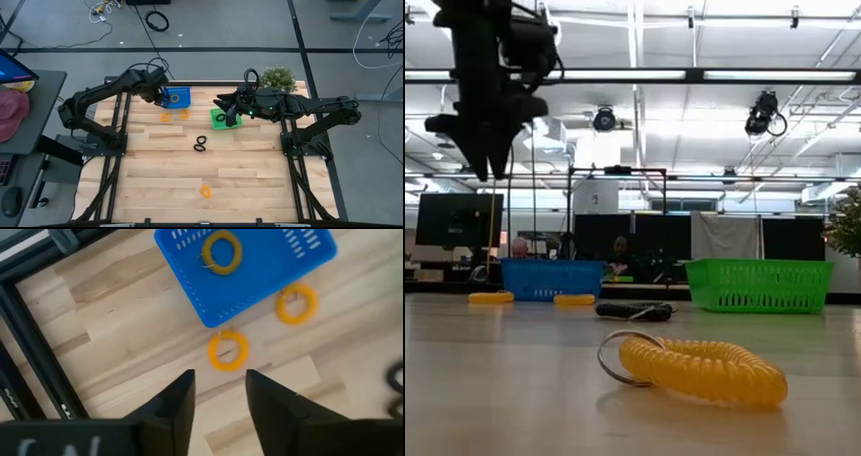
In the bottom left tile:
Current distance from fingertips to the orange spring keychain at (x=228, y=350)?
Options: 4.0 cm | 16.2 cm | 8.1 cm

16.2 cm

